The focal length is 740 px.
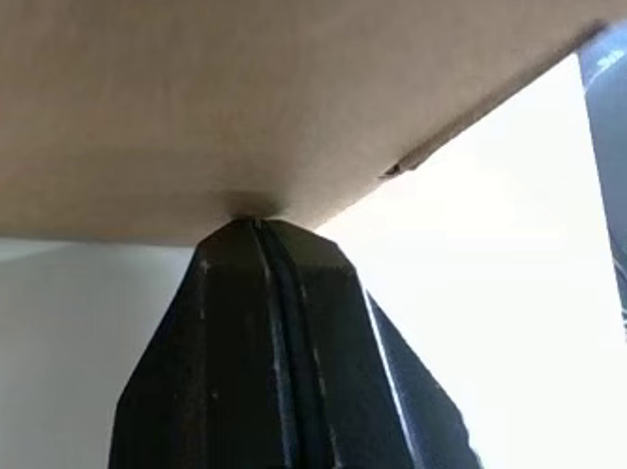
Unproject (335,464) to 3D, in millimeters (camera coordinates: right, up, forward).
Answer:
(1, -18, 58)

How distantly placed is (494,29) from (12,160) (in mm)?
46

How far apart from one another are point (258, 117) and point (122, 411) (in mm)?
29

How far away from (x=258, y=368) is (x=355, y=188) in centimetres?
3.3

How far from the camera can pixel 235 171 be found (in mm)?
80

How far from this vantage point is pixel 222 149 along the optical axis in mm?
74

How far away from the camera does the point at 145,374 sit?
0.066m

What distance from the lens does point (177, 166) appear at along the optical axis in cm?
7.7

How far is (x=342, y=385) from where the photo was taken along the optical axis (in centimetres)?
6.4

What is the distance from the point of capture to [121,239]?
9.5 centimetres

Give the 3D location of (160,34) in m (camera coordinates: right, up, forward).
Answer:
(-0.013, 0.016, 0.059)

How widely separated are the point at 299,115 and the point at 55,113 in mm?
22

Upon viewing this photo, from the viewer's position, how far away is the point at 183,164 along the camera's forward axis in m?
0.076

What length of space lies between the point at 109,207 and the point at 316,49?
36 mm

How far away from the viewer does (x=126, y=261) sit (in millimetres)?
96

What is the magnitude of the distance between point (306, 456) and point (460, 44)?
0.036m

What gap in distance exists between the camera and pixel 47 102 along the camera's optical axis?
6.0 centimetres

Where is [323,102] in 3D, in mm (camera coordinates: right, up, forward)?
(1, 12, 68)
